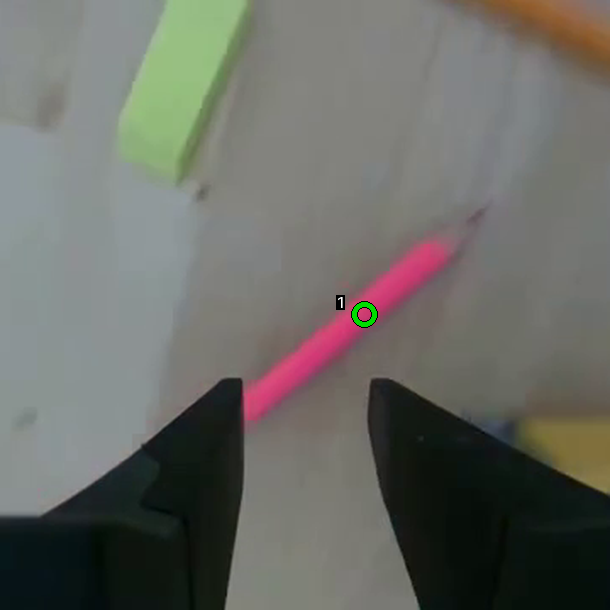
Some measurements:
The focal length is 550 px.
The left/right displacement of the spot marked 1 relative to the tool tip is 0.7 inches to the right.
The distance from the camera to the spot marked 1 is 5.5 inches.
